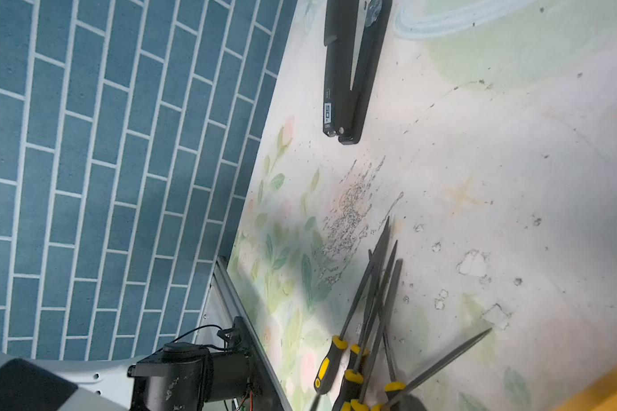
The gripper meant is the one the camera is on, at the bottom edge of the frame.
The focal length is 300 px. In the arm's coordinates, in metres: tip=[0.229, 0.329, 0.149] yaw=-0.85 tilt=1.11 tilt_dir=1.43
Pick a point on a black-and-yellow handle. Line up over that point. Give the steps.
Black-and-yellow handle: pixel (329, 367)
Going straight down, the gripper lands at: (523, 376)
Gap right in the picture: about -0.171 m
Gap up in the picture: about -0.010 m (measured parallel to the ground, though from here the point appears above the landing spot)
Picture right, in the arm's axes = (cos(yaw), sin(yaw)) = (cos(-0.85), sin(-0.85)) = (0.660, -0.751)
Picture up, in the arm's axes = (-sin(yaw), cos(yaw)) = (0.751, 0.660)
Move = gap right * picture right + gap up * picture up = -0.171 * (0.660, -0.751) + (-0.010) * (0.751, 0.660) = (-0.120, 0.122) m
Target = tip + move = (0.229, 0.329) + (-0.120, 0.122) = (0.109, 0.451) m
Length of the move = sqrt((-0.120)^2 + 0.122^2) = 0.171 m
Lined up to begin with (within 0.02 m)? 0.171 >= 0.02, so no
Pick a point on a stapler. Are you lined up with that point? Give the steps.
Stapler: pixel (356, 17)
Going straight down, the gripper lands at: (523, 376)
Gap right in the picture: about -0.088 m
Gap up in the picture: about 0.309 m
Picture right, in the arm's axes = (cos(yaw), sin(yaw)) = (cos(-0.85), sin(-0.85)) = (0.660, -0.751)
Picture up, in the arm's axes = (-sin(yaw), cos(yaw)) = (0.751, 0.660)
Move = gap right * picture right + gap up * picture up = -0.088 * (0.660, -0.751) + 0.309 * (0.751, 0.660) = (0.174, 0.270) m
Target = tip + move = (0.229, 0.329) + (0.174, 0.270) = (0.403, 0.599) m
Length of the move = sqrt(0.174^2 + 0.270^2) = 0.321 m
Lined up (within 0.02 m)? 0.321 >= 0.02, so no
